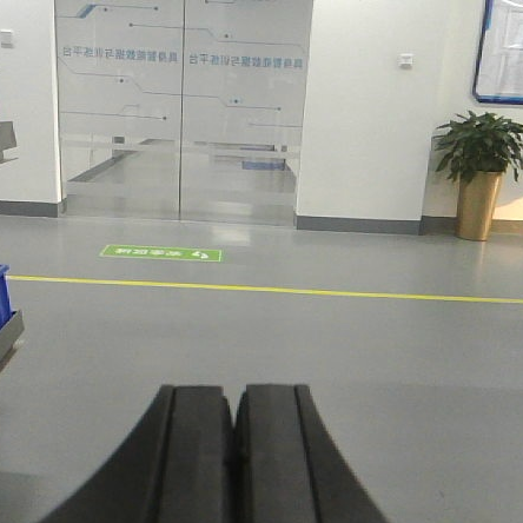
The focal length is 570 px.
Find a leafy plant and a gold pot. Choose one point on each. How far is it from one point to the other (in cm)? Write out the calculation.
Leafy plant: at (487, 141), depth ≈ 403.7 cm
Gold pot: at (478, 194), depth ≈ 427.7 cm
Difference in the image plane ≈ 34.7 cm
Depth difference = 427.7 − 403.7 = 24.0 cm
Straight-line distance = √(difference in the image plane² + depth difference²) = √(34.7² + 24.0²) = 42.2 cm
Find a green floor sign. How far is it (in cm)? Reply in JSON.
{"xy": [138, 252], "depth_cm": 360.5}
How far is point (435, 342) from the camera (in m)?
2.501
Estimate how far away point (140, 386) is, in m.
2.006
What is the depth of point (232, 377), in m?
2.105
